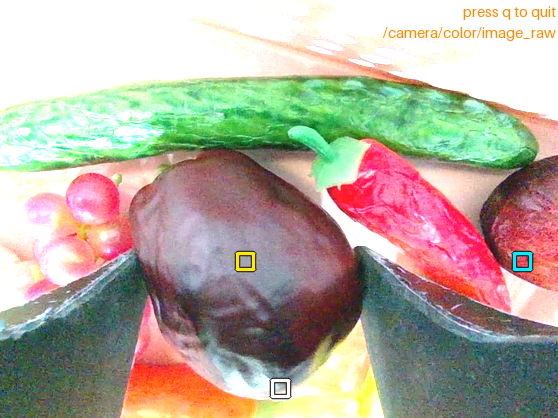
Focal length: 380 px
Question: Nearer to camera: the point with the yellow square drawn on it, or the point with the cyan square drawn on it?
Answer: the point with the yellow square drawn on it

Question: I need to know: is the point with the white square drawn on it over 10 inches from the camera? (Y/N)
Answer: N

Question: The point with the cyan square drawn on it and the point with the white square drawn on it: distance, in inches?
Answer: 3.9 inches

